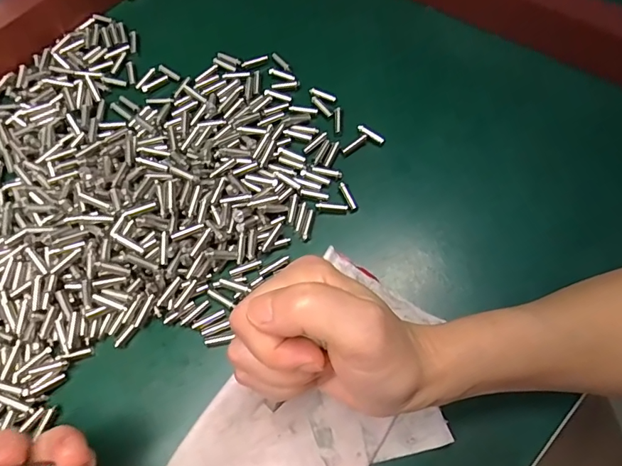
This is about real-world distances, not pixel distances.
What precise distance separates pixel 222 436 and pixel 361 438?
0.077 m

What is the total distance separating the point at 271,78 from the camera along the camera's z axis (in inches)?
13.90

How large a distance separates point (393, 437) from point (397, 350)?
103 mm

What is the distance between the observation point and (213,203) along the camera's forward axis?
0.301 m

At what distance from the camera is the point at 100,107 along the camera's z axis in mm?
343

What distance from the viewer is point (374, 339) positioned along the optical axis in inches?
6.70

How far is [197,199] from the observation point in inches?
11.78

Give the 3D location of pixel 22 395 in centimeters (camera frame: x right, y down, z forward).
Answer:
(-16.4, 9.2, 26.4)

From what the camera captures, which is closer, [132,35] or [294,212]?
[294,212]

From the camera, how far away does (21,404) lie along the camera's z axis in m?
0.262

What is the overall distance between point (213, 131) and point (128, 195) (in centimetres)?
7.7

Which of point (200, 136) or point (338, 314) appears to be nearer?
point (338, 314)

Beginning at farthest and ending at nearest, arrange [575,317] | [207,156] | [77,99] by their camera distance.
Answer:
[77,99] > [207,156] > [575,317]

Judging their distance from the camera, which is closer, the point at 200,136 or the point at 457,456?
the point at 457,456

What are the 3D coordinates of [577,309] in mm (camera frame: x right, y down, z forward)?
(126, 36, 221)

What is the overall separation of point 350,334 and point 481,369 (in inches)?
2.94

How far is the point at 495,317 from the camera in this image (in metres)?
0.220

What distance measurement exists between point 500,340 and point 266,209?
0.156 metres

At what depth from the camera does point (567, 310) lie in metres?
0.221

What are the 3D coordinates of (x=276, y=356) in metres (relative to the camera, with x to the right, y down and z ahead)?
(-0.014, 0.049, 0.183)

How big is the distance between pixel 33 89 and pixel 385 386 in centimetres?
33.4

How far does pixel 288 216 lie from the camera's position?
1.000 ft

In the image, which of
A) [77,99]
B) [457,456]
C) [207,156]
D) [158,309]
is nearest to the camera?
[457,456]
